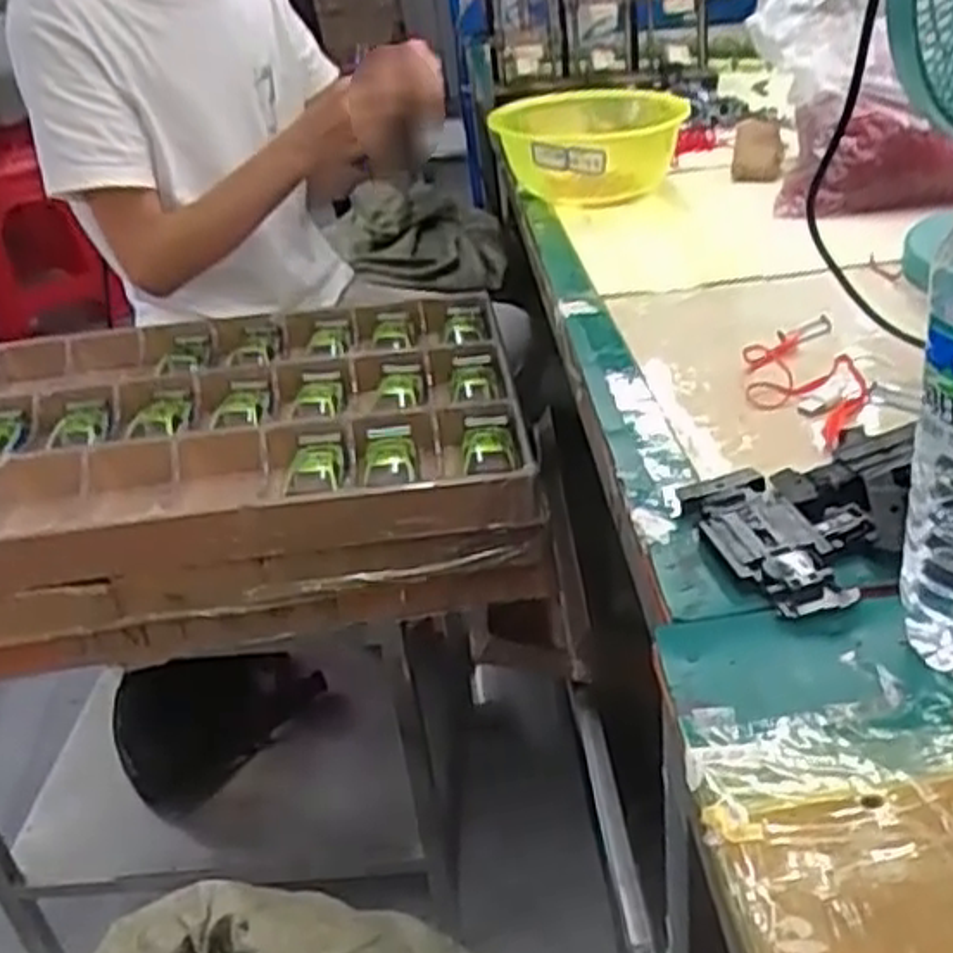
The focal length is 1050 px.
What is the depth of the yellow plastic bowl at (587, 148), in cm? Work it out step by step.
Edges: (486, 118), (689, 117)
Physical span ≈ 20.6 cm
Span in the image = √((689 − 486)² + (118 − 117)²) = 203 px
Depth = focal length × physical span / span in the image = 1050 × 20.6 / 203 = 106.6 cm
